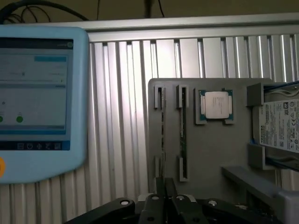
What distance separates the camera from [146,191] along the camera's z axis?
0.986ft

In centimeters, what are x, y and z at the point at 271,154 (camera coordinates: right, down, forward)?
(16.8, 5.5, 25.0)

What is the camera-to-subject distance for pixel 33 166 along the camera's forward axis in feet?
0.84

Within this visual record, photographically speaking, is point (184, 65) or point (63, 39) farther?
point (184, 65)

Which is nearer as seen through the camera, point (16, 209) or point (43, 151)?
point (43, 151)

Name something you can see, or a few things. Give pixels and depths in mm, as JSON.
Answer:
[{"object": "tablet screen", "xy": [32, 89], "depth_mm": 268}]

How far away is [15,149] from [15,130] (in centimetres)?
2.8

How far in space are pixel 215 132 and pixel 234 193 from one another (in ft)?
0.34

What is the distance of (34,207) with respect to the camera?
0.29 meters

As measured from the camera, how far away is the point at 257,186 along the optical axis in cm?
20.5

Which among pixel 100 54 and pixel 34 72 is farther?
pixel 100 54

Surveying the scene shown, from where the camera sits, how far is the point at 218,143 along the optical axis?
0.30m

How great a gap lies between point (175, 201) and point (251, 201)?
0.841 ft

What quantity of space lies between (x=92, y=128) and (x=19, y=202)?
168 millimetres

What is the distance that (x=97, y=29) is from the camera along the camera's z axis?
30.6 cm

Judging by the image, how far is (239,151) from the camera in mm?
298

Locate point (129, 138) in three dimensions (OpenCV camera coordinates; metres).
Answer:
(-0.033, 0.040, 0.302)

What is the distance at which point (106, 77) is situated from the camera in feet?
1.00
